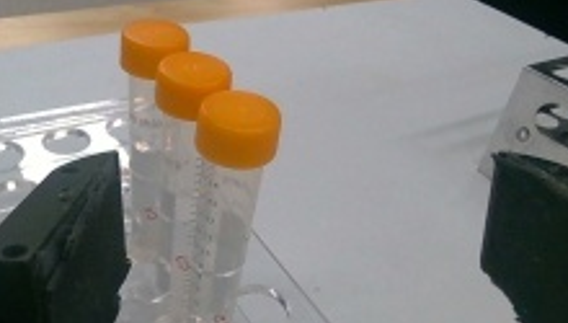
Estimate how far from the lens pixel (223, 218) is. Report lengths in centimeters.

15.2cm

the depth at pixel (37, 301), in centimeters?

6.5cm

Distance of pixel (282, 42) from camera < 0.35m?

no

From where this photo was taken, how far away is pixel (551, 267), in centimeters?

8.7cm

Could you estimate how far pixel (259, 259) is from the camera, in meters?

0.173m

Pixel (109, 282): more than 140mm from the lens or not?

no

